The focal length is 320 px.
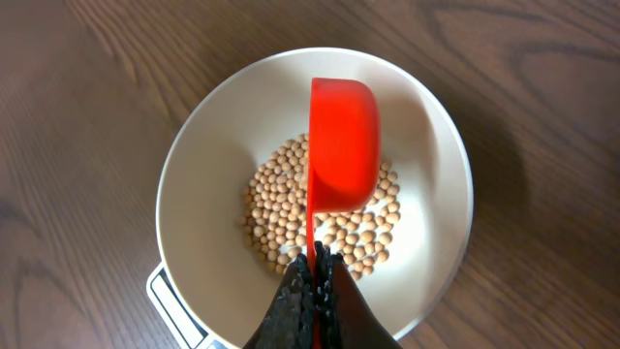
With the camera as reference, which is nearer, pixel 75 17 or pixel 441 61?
pixel 441 61

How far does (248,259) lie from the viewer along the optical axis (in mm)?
216

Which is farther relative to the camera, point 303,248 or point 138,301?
point 138,301

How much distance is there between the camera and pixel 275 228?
220 millimetres

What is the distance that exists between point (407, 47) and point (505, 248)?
187 millimetres

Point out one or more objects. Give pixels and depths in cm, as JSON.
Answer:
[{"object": "red scoop", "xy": [341, 145], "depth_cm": 11.0}, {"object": "white bowl", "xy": [194, 166], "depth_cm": 20.1}]

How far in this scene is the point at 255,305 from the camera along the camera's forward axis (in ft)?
0.594

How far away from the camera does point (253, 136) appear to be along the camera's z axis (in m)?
0.230

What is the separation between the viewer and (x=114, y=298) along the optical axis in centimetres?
28.4

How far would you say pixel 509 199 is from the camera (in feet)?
0.754

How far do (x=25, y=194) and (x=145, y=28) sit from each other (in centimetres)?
23.4

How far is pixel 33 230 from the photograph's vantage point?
33.1 centimetres

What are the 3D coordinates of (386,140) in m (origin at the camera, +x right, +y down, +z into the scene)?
(0.052, -0.022, 0.207)

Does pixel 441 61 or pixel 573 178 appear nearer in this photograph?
pixel 573 178

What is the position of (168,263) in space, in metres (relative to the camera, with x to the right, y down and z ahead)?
(-0.075, 0.049, 0.169)

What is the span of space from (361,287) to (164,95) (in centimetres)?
28.5

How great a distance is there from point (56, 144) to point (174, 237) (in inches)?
11.27

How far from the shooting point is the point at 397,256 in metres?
0.194
